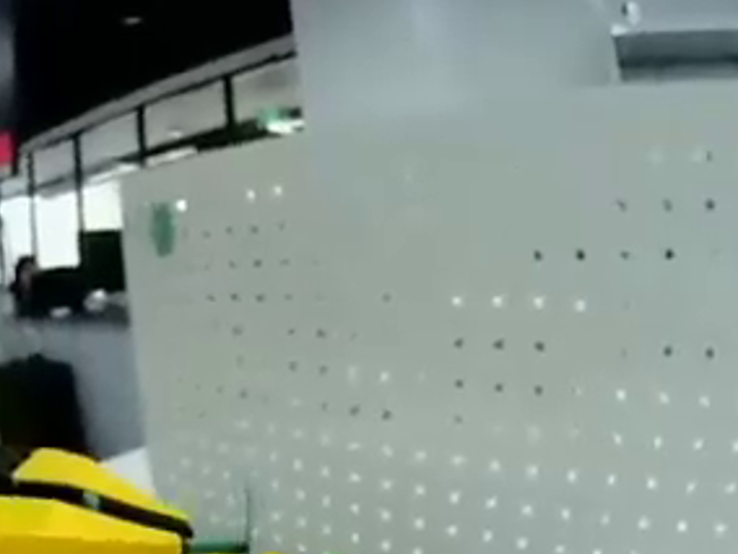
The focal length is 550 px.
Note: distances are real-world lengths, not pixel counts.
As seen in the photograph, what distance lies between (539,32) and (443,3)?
0.541 m

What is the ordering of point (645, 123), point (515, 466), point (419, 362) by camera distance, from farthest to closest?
point (419, 362) > point (515, 466) > point (645, 123)

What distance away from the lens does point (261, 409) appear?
0.413 meters

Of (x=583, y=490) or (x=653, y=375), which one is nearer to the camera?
(x=653, y=375)

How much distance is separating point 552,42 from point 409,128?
100.71 inches

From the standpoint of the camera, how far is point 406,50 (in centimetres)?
271.6

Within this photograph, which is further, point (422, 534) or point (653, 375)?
point (422, 534)

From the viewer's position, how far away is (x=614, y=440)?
0.288 m

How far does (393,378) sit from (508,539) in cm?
13.3

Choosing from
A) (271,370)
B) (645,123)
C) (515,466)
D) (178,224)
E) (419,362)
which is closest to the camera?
(645,123)

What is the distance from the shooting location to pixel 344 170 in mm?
359

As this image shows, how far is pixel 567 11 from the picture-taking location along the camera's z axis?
2.411 metres

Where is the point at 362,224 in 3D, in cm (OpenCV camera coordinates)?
(-0.4, -3.3, 35.7)

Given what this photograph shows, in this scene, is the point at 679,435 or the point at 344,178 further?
the point at 344,178

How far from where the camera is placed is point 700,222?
0.841 feet

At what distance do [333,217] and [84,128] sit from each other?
5101 millimetres

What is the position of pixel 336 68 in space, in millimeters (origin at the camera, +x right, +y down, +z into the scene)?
(-141, -1134, 2865)

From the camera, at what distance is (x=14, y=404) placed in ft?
7.148

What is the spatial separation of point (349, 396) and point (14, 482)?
27.7 centimetres

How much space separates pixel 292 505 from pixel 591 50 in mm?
2639

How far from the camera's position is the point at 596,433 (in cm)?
29.3

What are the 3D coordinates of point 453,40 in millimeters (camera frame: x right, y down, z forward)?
(487, -1225, 2690)

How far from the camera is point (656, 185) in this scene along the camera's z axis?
0.267m
